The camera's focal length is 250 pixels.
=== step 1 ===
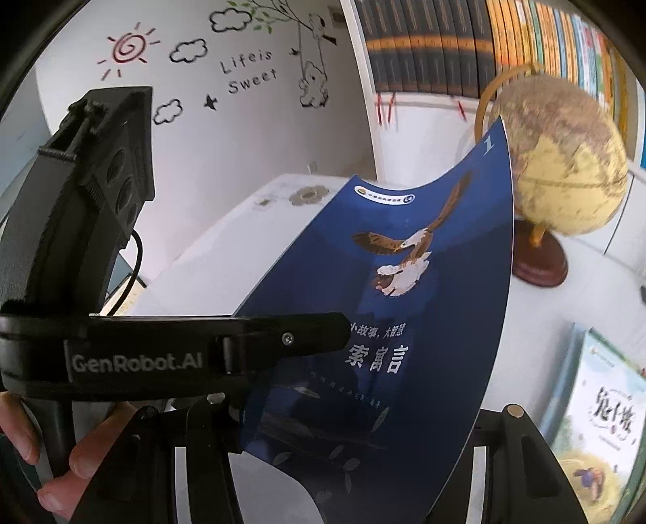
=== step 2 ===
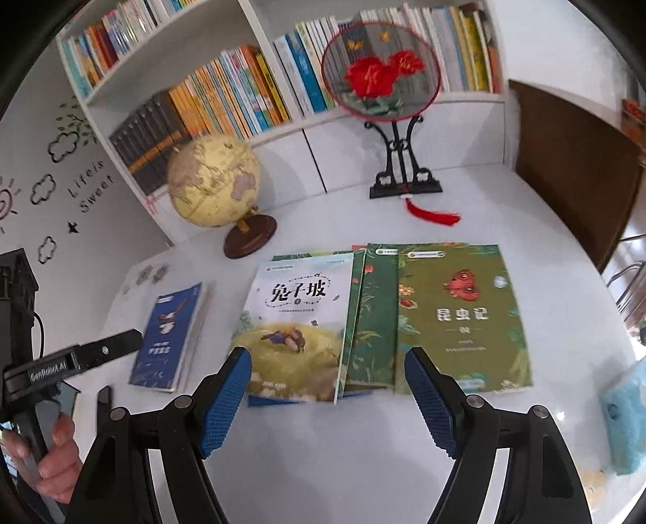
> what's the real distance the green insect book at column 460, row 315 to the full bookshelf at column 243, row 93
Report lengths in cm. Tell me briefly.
I'd say 59.5 cm.
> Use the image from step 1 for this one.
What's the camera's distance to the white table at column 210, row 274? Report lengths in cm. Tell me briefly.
39.1 cm or so.
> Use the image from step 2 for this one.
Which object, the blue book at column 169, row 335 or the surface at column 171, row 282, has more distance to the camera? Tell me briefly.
The surface at column 171, row 282 is the more distant one.
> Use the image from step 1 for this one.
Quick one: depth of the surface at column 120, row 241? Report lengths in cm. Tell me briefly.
It's about 7.6 cm away.
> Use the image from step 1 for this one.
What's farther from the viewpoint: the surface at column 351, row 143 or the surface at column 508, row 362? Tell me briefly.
It would be the surface at column 351, row 143.
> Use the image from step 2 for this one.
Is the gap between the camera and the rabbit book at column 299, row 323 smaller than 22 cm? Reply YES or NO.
NO
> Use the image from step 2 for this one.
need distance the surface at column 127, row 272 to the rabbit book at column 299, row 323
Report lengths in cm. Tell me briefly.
Approximately 180.4 cm.
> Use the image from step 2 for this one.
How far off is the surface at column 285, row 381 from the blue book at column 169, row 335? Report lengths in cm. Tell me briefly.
~27.9 cm
